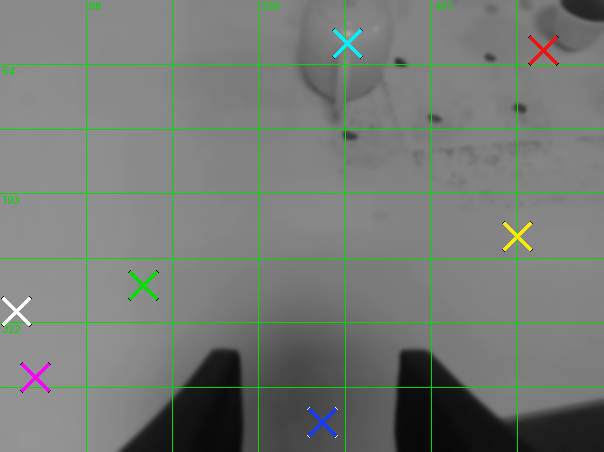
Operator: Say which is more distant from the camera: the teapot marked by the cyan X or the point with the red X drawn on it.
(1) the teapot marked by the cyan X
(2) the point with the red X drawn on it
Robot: 2
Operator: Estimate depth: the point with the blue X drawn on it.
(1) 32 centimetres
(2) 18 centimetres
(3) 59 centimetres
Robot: 1
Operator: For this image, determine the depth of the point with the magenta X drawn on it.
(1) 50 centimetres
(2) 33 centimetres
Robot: 2
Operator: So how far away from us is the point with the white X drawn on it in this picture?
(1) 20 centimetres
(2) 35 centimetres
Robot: 2
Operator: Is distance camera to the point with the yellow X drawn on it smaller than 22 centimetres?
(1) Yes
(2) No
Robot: 2
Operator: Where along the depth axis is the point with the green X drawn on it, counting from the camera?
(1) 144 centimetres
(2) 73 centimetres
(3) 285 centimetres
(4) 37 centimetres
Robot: 4
